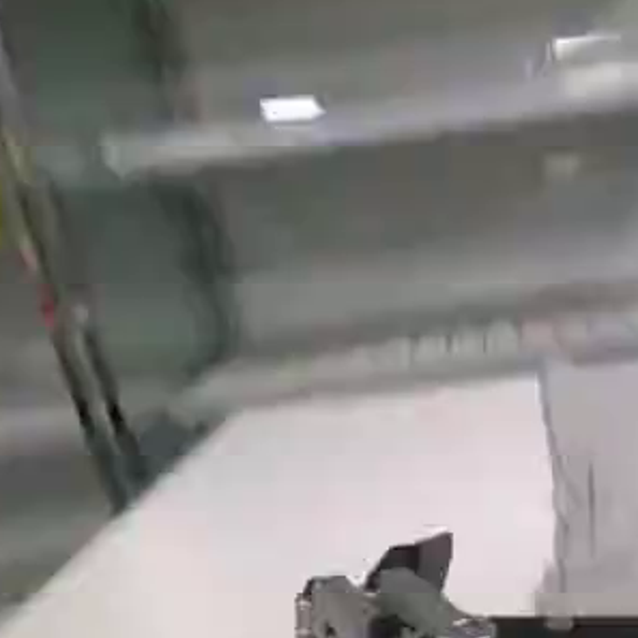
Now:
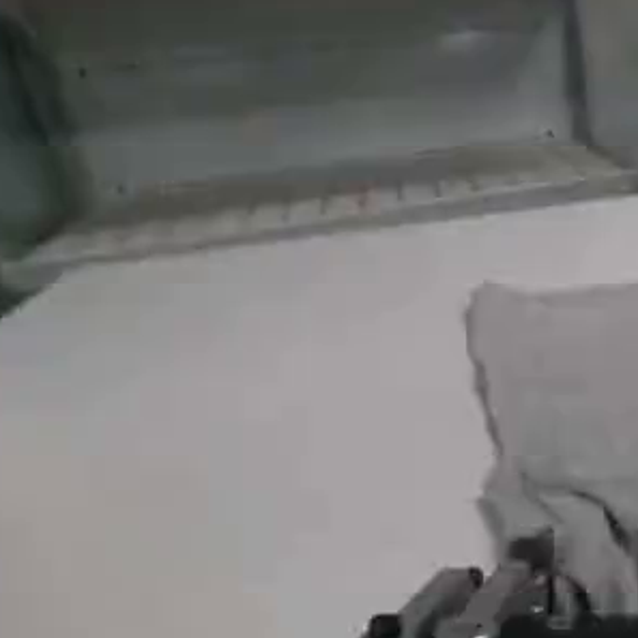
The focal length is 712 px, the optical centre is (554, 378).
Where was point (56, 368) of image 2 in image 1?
[225, 517]
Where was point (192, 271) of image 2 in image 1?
[339, 417]
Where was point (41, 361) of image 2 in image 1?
[212, 509]
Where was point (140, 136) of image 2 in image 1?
[287, 278]
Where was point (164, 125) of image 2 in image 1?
[308, 268]
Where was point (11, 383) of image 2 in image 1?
[188, 531]
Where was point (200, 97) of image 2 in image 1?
[341, 243]
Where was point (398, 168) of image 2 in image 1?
[515, 302]
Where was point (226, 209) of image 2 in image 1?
[359, 344]
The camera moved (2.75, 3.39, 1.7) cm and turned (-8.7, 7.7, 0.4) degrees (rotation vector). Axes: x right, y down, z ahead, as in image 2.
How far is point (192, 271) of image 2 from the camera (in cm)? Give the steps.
Same point in image 1: (339, 417)
Lens distortion: small
Without the rotation = (339, 417) rotated by (8.7, -7.7, -0.4) degrees = (228, 310)
Shift in y = 310 − 271 = 39 px
Pixels from centre = 310 − 378 = -68 px
Depth = (focal length × move down − pixels from centre × move ahead) / shift = (712 × 3.39 − (-68) × 1.7) / 39 = (2413.68 − (-115.6)) / 39 = 2529.28 / 39 = 64.9 cm
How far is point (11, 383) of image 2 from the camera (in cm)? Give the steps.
Same point in image 1: (188, 531)
Lens distortion: too large to triangulate
Estimated depth ≈ 46.2 cm
